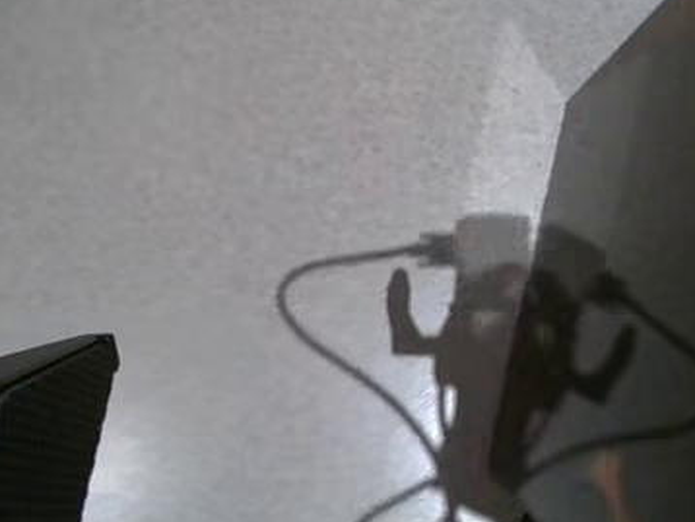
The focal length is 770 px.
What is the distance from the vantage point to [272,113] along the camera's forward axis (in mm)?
574

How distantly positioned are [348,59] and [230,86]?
0.092 metres

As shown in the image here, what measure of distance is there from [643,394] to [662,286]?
0.045 meters

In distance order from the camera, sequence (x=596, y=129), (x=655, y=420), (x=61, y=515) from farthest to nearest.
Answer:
(x=596, y=129), (x=655, y=420), (x=61, y=515)

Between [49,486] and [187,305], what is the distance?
49.3 centimetres

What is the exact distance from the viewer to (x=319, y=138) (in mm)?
567

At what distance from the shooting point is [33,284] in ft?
1.951

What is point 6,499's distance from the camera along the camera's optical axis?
80 mm

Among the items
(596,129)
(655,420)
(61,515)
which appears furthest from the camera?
(596,129)

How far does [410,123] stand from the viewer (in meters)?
0.557

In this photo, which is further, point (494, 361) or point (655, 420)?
point (494, 361)

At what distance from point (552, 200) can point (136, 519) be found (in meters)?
0.393

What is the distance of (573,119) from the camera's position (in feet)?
1.724

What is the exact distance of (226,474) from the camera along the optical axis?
1.880ft

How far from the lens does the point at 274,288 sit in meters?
0.565

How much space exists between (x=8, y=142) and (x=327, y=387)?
1.054 feet

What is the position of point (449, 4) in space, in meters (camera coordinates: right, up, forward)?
(0.074, 0.186, 0.556)

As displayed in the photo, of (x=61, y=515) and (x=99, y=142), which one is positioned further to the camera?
(x=99, y=142)

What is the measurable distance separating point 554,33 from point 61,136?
383mm

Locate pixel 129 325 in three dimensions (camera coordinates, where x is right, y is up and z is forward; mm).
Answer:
(-167, -49, 580)

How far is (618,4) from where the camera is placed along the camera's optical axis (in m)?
0.538

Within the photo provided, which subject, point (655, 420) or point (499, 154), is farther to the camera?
point (499, 154)

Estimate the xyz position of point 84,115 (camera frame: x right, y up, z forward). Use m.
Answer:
(-0.207, 0.114, 0.602)
